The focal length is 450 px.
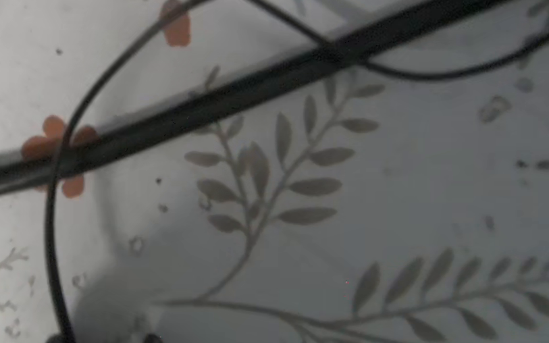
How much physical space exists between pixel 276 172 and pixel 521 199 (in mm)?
47

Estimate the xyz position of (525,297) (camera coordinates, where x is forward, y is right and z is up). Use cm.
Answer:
(11.8, 4.5, -2.2)

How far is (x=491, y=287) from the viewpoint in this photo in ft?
0.381

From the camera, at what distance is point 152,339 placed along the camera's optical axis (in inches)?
3.66

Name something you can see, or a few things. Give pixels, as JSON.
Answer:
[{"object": "thin cord", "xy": [48, 224]}]

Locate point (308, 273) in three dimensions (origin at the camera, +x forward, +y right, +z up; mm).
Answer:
(107, 5, -19)

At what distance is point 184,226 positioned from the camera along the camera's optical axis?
9.9 cm

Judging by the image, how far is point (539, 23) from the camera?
11.2cm

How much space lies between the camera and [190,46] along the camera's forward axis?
9.5 cm

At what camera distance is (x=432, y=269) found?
11.3cm

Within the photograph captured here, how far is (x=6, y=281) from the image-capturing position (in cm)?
9.1

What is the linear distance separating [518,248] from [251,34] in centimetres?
6.6

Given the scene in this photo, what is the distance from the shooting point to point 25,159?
8.8cm

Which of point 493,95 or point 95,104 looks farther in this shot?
point 493,95

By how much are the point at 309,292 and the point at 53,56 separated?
0.234 ft

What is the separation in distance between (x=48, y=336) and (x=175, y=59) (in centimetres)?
6.3
